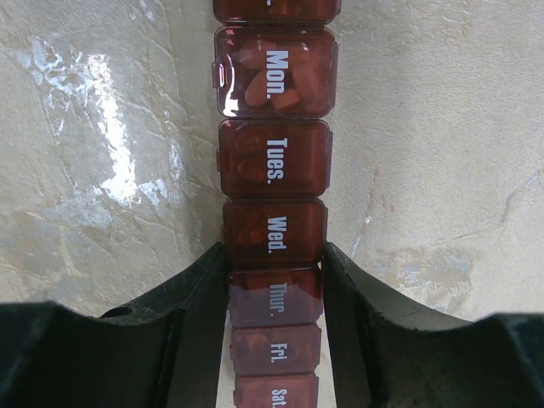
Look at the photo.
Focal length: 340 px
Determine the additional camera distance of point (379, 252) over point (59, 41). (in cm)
Something like 6 cm.
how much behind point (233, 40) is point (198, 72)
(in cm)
Estimated 2 cm.
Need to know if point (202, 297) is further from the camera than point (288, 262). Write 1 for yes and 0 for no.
0
